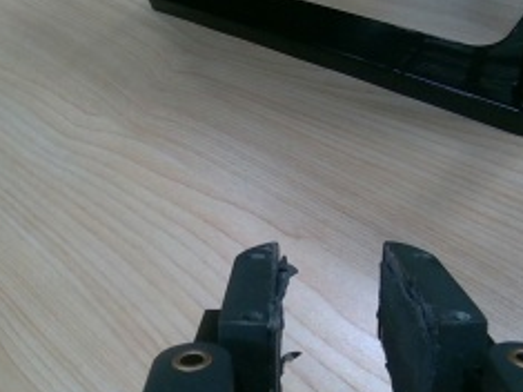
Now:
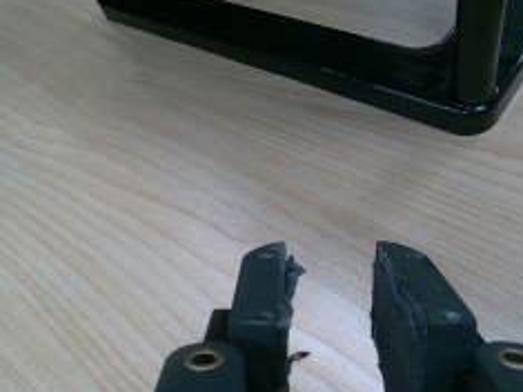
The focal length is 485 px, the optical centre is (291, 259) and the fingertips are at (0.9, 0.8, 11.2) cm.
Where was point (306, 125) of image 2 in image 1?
[361, 122]
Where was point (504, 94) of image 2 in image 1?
out of view
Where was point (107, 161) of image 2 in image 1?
[157, 152]
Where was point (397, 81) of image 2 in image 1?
[457, 79]
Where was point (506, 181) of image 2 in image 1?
out of view
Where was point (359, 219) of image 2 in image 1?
[418, 218]
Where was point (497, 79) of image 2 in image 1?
out of view
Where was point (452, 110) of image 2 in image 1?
[516, 110]
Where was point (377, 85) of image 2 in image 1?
[437, 83]
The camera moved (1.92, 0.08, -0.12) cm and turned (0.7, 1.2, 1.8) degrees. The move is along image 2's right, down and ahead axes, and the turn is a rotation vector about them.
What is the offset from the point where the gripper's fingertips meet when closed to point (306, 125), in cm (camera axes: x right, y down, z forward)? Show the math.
Same point in image 1: (361, 122)
Lens distortion: small
With the camera's turn undone = (361, 122) rotated by (-0.7, -1.2, -1.8) degrees = (346, 127)
Shift in x = 346 − 306 = 40 px
Pixels from centre = 346 − 291 = 55 px
Depth = (focal length × move right − pixels from centre × move ahead) ÷ shift = (485 × 1.92 − 55 × (-0.12)) ÷ 40 = (931.2 − (-6.6)) ÷ 40 = 937.8 ÷ 40 = 23.4 cm
Right of the camera = (x − centre x) × depth ÷ focal length = (306 − 291) × 23.4 ÷ 485 = 0.7 cm
Down from the camera = (y − centre y) × depth ÷ focal length = (125 − 259) × 23.4 ÷ 485 = -6.5 cm
Offset = (right, down, depth) − fingertips = (0.7, -6.5, 23.4) − (0.9, 0.8, 11.2) = (-0.2, -7.3, 12.2) cm
Between the fingers? no
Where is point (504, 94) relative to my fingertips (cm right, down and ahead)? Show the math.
Same point in image 1: out of view, so can't triangulate
Depth by eye ≈ 19.7 cm
Right of the camera = (x − centre x) × depth ÷ focal length = (504 − 291) × 19.7 ÷ 485 = 8.7 cm
Down from the camera = (y − centre y) × depth ÷ focal length = (94 − 259) × 19.7 ÷ 485 = -6.7 cm
Offset = (right, down, depth) − fingertips = (8.7, -6.7, 19.7) − (0.9, 0.8, 11.2) = (7.8, -7.5, 8.5) cm
Between the fingers? no
